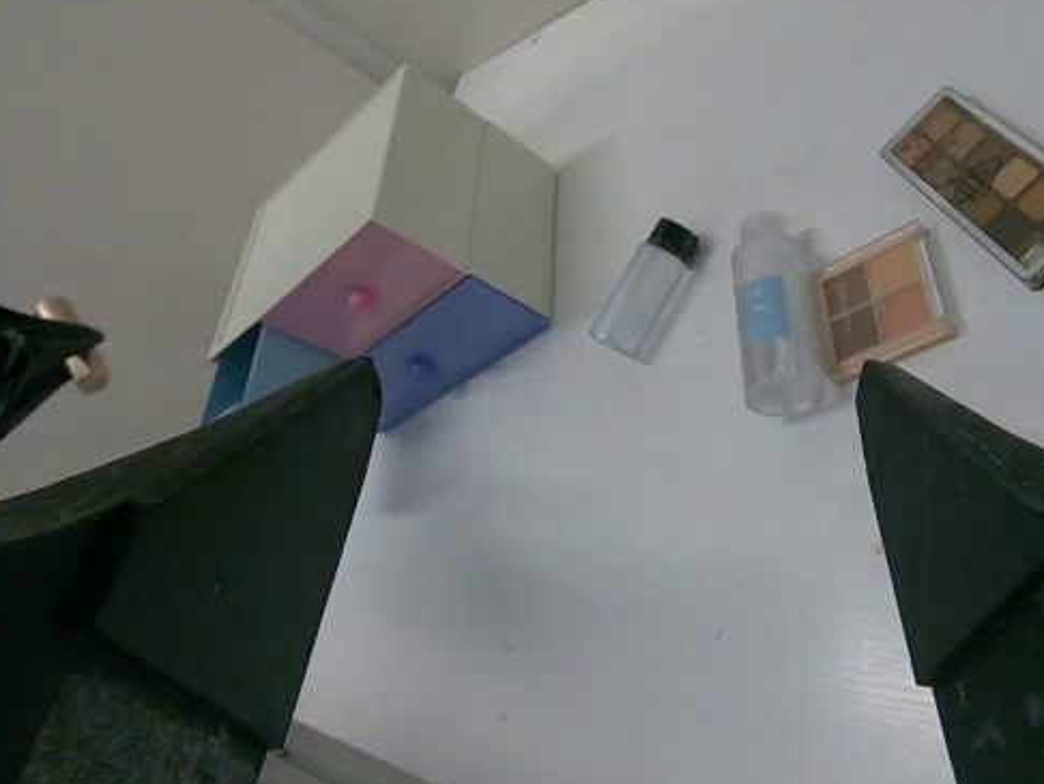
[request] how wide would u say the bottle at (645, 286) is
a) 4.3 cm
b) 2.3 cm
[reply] a) 4.3 cm
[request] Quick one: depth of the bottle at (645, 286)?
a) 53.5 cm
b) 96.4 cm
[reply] a) 53.5 cm
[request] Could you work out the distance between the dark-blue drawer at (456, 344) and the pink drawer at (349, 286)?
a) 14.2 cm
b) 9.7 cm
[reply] b) 9.7 cm
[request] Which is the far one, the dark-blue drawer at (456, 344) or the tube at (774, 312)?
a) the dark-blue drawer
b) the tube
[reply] a) the dark-blue drawer
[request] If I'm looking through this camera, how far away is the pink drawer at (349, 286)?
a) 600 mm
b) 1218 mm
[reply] a) 600 mm
